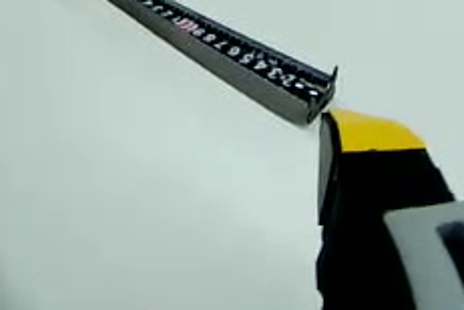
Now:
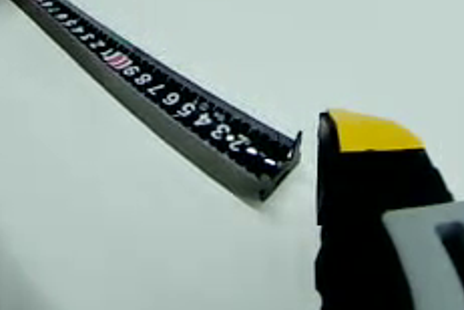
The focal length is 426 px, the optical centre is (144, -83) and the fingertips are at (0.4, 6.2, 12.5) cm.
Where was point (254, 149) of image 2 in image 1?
[301, 84]
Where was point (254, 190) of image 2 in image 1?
[303, 114]
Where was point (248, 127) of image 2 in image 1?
[297, 70]
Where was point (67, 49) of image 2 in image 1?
[140, 20]
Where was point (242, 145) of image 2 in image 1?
[292, 82]
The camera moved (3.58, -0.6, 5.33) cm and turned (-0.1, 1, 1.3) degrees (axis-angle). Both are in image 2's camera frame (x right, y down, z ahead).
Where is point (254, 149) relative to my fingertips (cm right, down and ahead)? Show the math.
In image 1: (301, 84)
Lens distortion: too large to triangulate
Depth ≈ 14.1 cm
Right of the camera ≈ 4.2 cm
Down from the camera ≈ 8.8 cm
Offset = (right, down, depth) - fingertips = (4.2, 8.8, 14.1) - (0.4, 6.2, 12.5) = (3.8, 2.6, 1.6) cm
If I closed now, would that point be between the fingertips? no
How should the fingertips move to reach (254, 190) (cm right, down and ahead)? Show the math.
In image 1: (303, 114)
Lens distortion: too large to triangulate
Depth ≈ 13.2 cm
Right of the camera ≈ 4.1 cm
Down from the camera ≈ 10.2 cm
Offset = (right, down, depth) - fingertips = (4.1, 10.2, 13.2) - (0.4, 6.2, 12.5) = (3.7, 4.0, 0.7) cm
If I closed now, would that point be between the fingertips? no
